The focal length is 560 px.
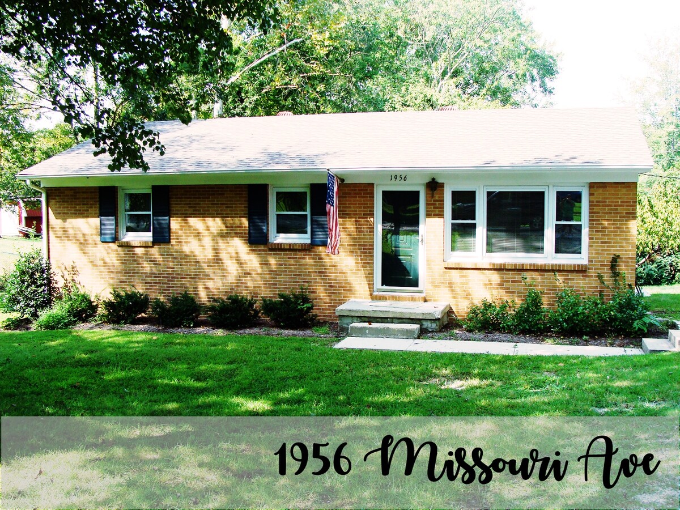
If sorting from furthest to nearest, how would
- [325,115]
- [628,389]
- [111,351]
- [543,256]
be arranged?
1. [325,115]
2. [543,256]
3. [111,351]
4. [628,389]

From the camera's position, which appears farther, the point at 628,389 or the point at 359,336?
the point at 359,336

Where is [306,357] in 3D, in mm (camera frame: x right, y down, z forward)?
(-452, 1402, 7672)

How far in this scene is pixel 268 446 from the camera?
4469mm

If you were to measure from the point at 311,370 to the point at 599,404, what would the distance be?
320 cm

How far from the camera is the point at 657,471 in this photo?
3.85 m

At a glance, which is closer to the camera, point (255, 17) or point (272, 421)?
point (272, 421)

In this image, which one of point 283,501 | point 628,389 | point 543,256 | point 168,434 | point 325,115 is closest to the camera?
point 283,501

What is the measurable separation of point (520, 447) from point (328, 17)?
70.6 ft

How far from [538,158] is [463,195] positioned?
4.86 ft

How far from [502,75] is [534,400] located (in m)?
33.1

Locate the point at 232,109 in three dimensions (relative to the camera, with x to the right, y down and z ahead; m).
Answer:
(-4.61, -6.21, 24.03)

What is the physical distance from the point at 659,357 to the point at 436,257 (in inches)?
169

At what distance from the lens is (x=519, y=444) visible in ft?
14.4

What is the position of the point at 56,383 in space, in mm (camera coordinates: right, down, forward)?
(-3214, 1461, 6379)

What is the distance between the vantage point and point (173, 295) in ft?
39.3

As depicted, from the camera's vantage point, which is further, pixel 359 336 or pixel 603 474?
pixel 359 336

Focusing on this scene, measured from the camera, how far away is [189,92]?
9.27 meters

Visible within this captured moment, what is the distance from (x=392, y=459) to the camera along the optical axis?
4.18 meters

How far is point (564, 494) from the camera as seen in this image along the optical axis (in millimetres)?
3619

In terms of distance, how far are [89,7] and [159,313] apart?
6.08 meters

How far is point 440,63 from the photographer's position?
32000 millimetres

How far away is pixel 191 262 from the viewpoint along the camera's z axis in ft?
39.3
